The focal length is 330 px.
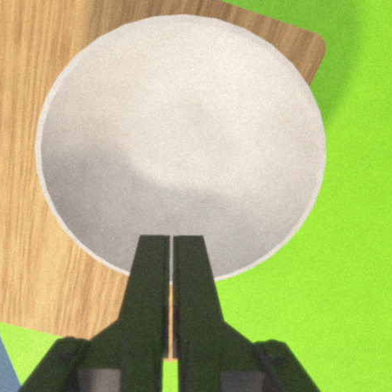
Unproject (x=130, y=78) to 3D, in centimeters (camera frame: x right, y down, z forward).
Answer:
(-3.7, -6.6, 18.3)

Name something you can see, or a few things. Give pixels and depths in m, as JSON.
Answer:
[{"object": "bowl", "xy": [181, 143], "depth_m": 0.212}]

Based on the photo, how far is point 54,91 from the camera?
155 mm

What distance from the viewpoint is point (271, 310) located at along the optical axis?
11.33 inches

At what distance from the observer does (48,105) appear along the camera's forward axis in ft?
0.52

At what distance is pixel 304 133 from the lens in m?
0.18

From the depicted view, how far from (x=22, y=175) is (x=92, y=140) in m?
0.07

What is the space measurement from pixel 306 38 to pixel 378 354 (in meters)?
0.28

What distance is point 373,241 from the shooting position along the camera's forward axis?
0.26m

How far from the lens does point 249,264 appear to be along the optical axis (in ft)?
0.68

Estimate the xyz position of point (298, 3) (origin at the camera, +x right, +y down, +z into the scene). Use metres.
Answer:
(0.054, -0.103, 0.182)

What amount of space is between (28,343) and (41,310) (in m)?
0.05

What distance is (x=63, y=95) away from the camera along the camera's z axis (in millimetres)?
161

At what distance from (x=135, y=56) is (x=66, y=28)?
0.165 feet

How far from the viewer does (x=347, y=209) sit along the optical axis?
9.56 inches
